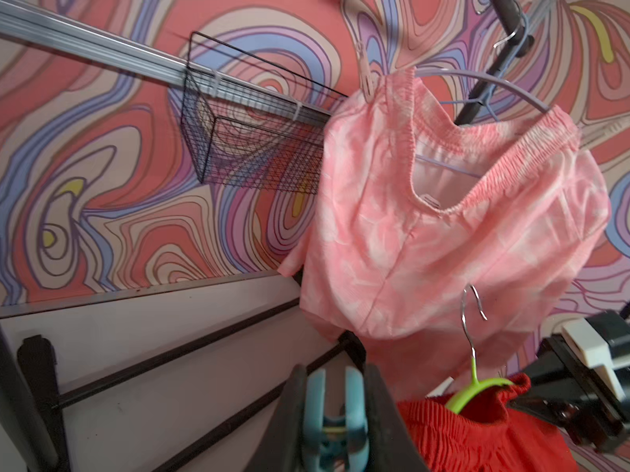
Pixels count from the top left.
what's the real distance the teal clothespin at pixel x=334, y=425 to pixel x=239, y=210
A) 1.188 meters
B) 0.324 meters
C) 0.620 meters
C
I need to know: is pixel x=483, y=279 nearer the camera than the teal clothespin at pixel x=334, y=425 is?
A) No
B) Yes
A
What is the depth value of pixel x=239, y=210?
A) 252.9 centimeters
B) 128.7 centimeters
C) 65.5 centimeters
C
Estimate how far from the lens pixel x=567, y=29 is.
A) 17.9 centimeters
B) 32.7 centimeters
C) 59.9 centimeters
C
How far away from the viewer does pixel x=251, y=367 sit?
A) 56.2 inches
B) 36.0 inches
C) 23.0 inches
C
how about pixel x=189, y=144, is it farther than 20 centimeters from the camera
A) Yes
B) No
A
